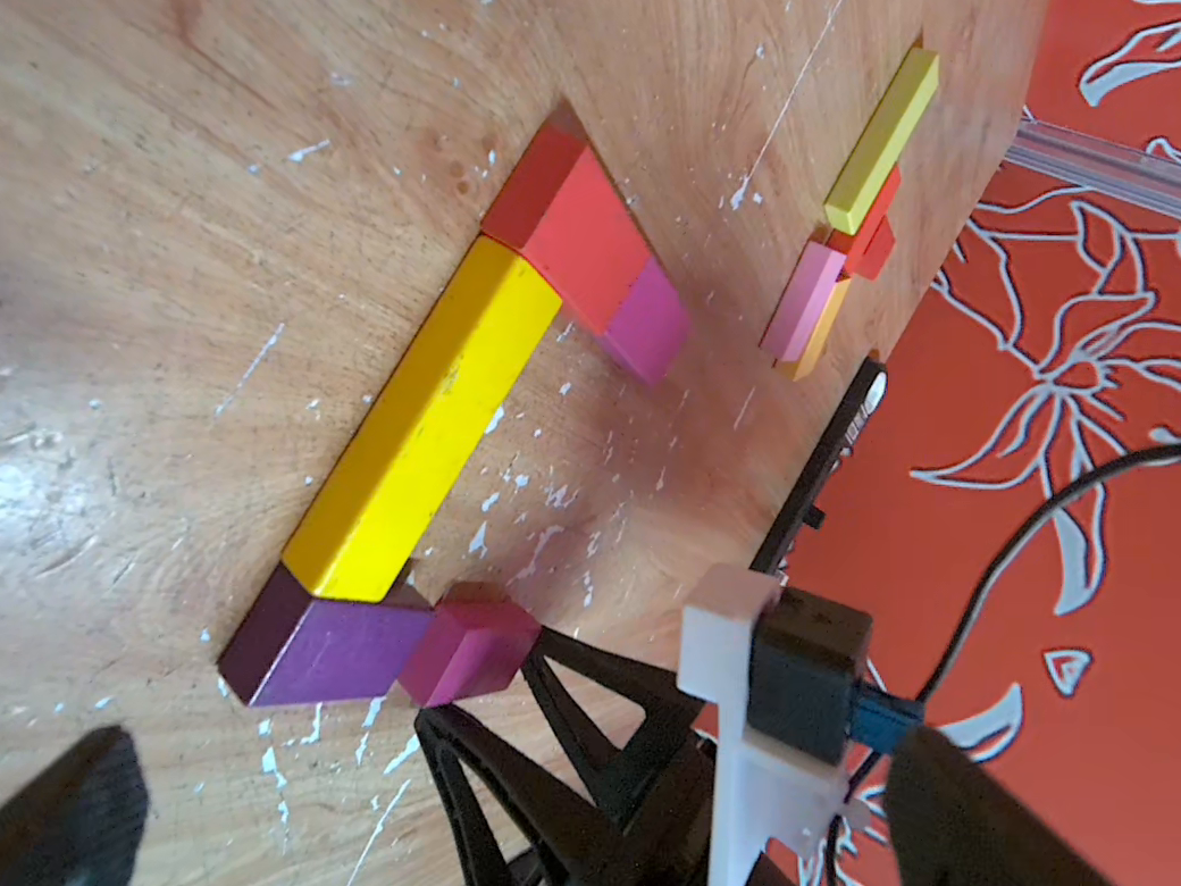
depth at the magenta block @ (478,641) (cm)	26.5
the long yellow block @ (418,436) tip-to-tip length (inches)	3.5
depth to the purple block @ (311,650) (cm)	18.5
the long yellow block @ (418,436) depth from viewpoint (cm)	18.2
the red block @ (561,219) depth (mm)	189
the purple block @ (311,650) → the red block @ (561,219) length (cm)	11.5
